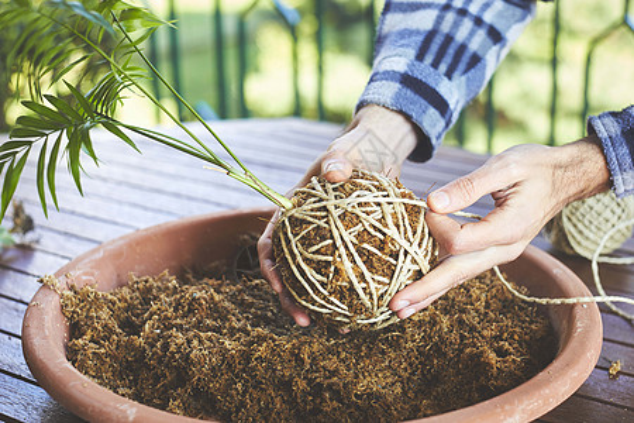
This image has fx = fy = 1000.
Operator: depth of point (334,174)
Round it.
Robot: approximately 76 centimeters
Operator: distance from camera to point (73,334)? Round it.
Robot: approximately 78 centimeters
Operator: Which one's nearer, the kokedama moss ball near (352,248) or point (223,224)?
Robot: the kokedama moss ball near (352,248)
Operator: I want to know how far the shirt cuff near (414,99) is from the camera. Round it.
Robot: approximately 88 centimeters
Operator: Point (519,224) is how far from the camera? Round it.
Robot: approximately 76 centimeters
